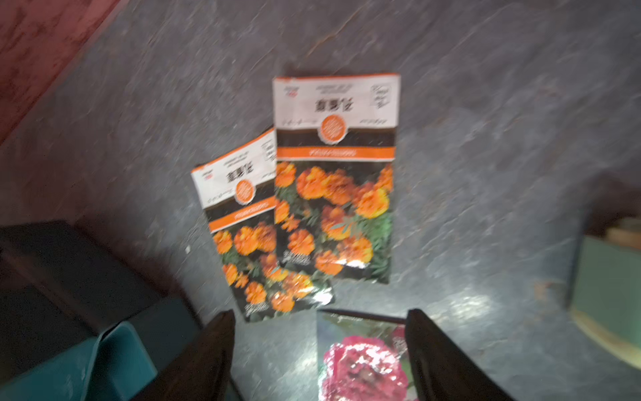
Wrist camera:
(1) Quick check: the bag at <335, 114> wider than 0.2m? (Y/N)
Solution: N.
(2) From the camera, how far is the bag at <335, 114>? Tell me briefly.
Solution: The scene depth at the bag at <335, 114> is 0.206m.
